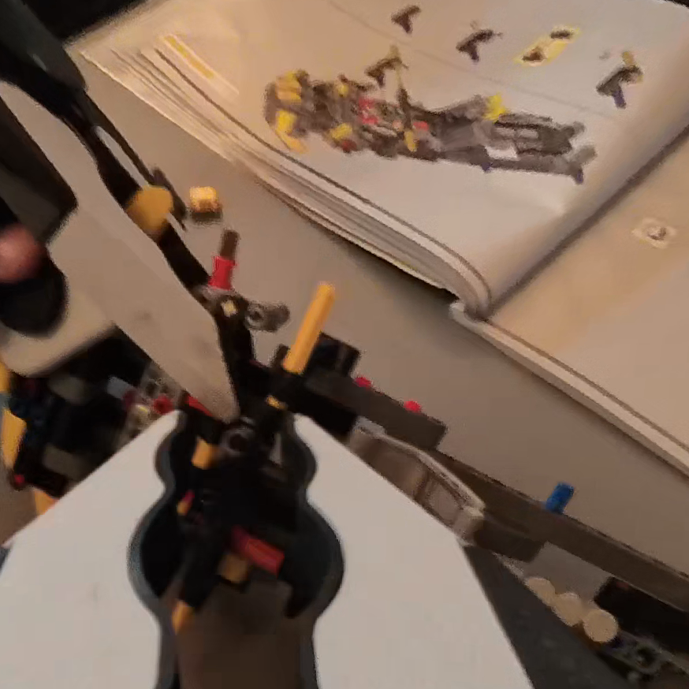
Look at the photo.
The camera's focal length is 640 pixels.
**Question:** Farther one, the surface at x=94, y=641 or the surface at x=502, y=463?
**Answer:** My answer is the surface at x=502, y=463.

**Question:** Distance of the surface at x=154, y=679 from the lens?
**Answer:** It's 64 mm away.

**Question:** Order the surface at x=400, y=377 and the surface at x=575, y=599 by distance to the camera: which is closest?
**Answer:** I'd say the surface at x=575, y=599.

